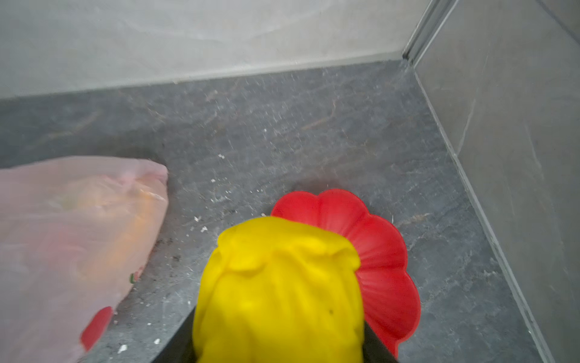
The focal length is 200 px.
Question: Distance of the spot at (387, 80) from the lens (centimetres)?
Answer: 49.2

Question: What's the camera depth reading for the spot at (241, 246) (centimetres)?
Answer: 7.0

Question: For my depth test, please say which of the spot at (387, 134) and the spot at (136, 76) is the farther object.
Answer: spot at (136, 76)

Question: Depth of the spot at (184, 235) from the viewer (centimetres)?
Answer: 37.2

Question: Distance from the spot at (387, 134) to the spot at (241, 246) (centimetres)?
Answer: 45.9

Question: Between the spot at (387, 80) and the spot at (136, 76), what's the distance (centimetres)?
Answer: 62.1

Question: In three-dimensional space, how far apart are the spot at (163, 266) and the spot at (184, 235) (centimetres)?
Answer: 5.6

